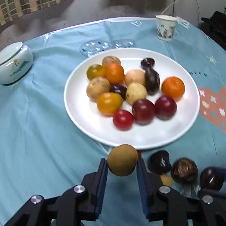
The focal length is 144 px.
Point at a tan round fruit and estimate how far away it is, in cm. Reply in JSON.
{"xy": [122, 160], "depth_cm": 11.3}
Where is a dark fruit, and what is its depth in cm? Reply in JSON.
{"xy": [160, 161], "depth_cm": 19.3}
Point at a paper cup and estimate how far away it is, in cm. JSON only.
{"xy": [165, 27], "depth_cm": 36.4}
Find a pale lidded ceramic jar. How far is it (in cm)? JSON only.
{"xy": [12, 62], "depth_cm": 27.1}
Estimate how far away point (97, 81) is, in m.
0.24
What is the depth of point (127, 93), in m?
0.24
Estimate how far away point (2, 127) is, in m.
0.24
